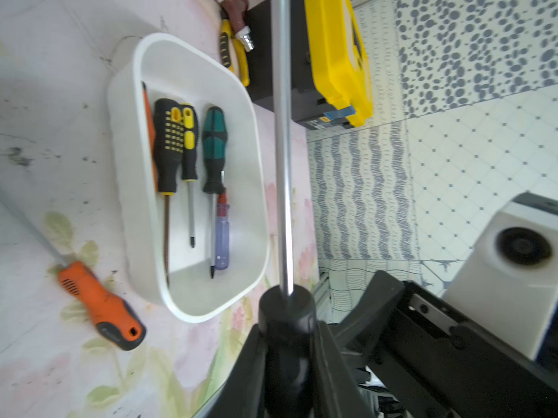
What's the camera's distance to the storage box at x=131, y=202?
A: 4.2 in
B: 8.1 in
B
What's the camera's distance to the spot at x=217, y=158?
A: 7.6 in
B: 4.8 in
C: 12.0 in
C
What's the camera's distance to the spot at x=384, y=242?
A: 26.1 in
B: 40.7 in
A
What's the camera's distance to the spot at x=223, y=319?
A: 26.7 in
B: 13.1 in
B
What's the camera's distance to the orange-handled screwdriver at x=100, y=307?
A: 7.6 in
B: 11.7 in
A
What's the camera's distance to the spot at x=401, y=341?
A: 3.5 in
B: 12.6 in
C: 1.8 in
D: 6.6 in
D
